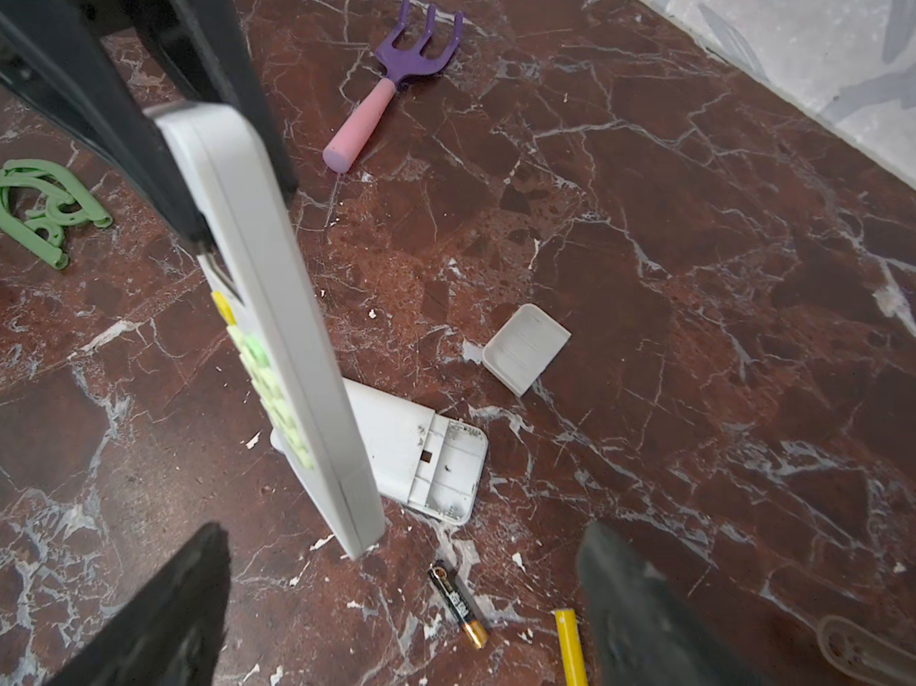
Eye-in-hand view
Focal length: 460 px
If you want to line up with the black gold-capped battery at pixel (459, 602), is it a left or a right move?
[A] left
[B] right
B
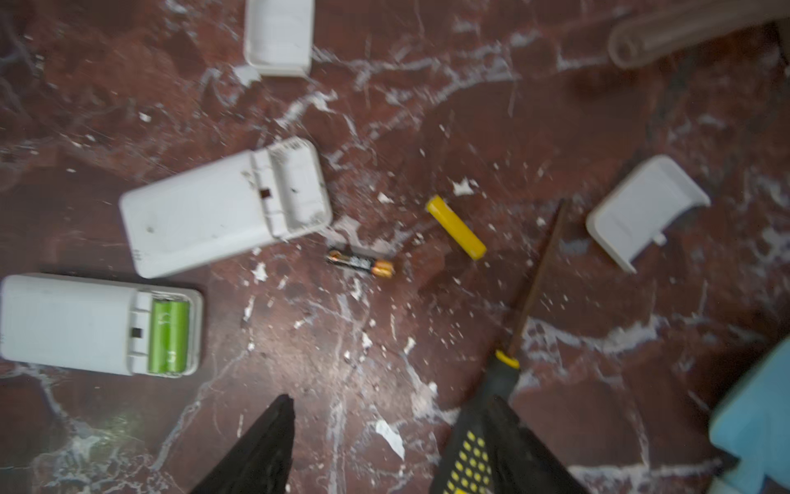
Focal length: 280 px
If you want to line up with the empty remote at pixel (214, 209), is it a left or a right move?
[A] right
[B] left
B
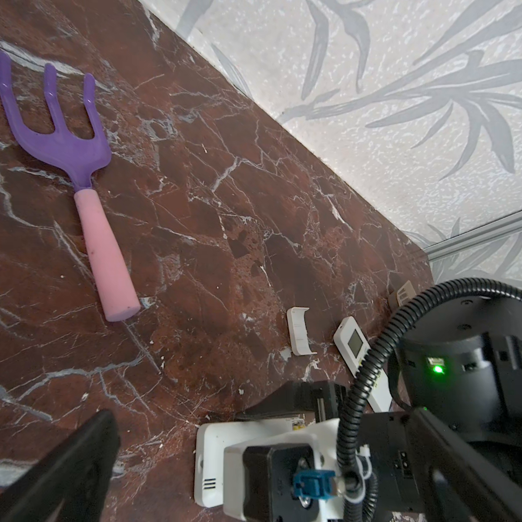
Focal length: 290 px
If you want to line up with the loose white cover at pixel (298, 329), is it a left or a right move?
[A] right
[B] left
A
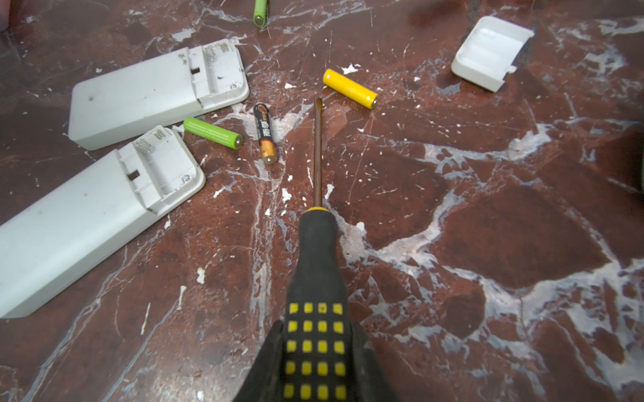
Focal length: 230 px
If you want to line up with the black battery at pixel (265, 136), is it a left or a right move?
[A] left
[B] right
A
